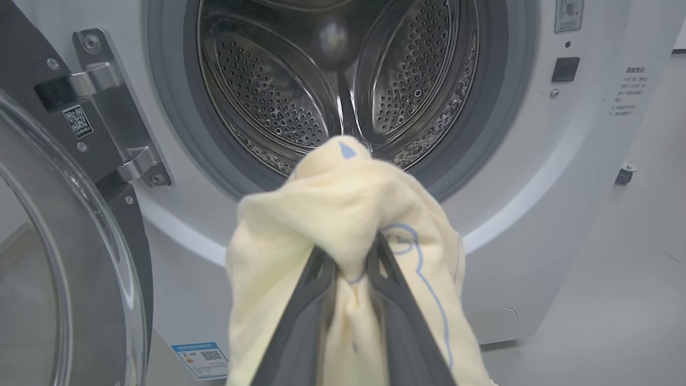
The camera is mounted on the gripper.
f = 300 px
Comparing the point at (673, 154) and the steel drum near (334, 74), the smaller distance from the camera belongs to the steel drum near (334, 74).
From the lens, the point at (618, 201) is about 0.872m away.
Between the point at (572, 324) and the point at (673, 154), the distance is 1.056m.
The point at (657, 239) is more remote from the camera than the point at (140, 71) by 0.470m.
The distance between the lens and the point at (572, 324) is 0.556m.
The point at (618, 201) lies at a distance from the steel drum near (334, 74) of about 0.922m.
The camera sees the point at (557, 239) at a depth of 0.376m.
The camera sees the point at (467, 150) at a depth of 0.320m.
